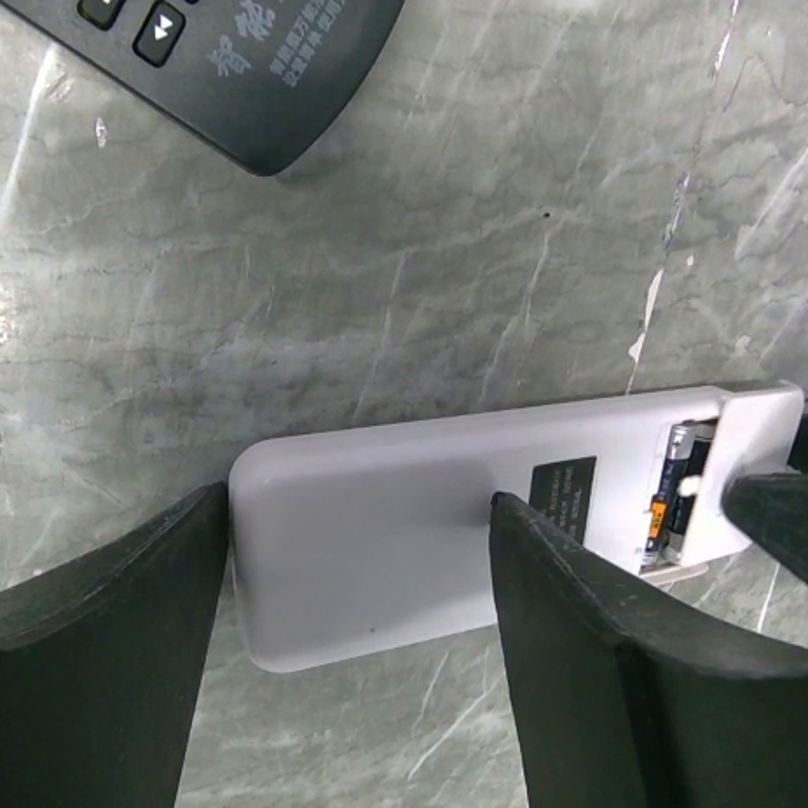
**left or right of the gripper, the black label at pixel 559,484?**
right

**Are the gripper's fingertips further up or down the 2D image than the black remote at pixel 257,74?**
down

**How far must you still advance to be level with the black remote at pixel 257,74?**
roughly 21 millimeters

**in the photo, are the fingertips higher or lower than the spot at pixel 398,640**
higher

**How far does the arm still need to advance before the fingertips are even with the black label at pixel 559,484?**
roughly 8 millimeters

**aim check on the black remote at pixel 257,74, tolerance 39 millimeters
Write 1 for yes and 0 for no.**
0

